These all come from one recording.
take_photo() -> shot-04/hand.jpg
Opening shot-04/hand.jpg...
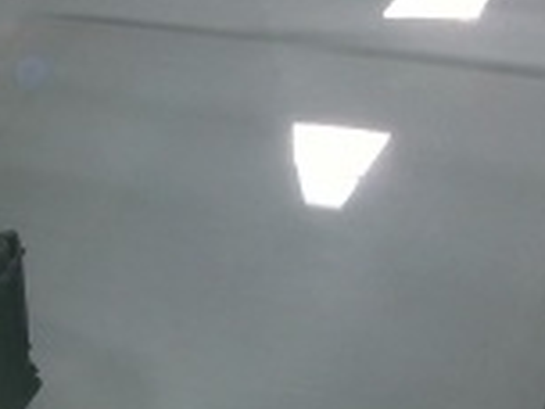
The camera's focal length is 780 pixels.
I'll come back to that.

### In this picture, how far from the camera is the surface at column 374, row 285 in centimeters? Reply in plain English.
Looks like 12.6 cm.

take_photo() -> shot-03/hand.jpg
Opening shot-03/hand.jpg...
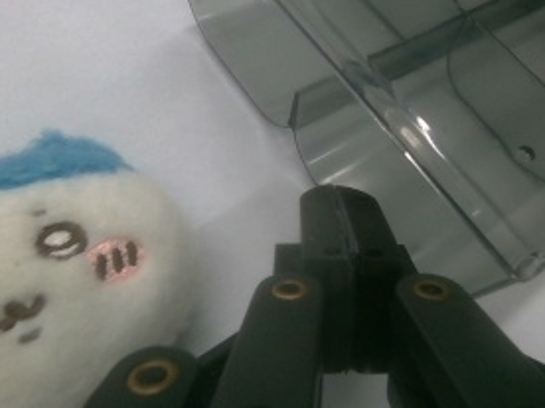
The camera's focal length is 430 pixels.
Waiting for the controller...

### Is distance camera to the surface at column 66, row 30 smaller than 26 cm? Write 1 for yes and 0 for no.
1

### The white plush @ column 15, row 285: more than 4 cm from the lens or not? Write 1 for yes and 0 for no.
1

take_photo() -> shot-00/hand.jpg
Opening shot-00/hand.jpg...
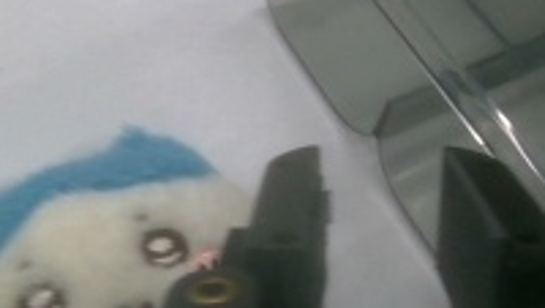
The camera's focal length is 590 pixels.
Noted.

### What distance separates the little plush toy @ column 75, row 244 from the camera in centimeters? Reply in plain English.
Somewhere near 9.9 cm.

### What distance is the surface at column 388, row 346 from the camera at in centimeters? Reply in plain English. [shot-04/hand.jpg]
Depth: 11.4 cm.

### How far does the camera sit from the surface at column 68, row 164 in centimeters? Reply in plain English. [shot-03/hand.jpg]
The camera is 8.6 cm from the surface at column 68, row 164.

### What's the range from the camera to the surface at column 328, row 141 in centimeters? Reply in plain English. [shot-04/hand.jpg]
Approximately 16.4 cm.

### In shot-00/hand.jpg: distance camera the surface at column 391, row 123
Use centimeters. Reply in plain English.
Close to 13.8 cm.

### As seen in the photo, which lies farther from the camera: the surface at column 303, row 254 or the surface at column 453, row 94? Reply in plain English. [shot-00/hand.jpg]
I think the surface at column 453, row 94.

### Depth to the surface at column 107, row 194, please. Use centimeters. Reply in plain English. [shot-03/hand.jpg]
Roughly 8.2 cm.

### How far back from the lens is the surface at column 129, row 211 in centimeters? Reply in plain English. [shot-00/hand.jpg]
Looks like 10.4 cm.

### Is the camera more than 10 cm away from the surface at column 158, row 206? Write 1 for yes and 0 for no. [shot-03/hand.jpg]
0

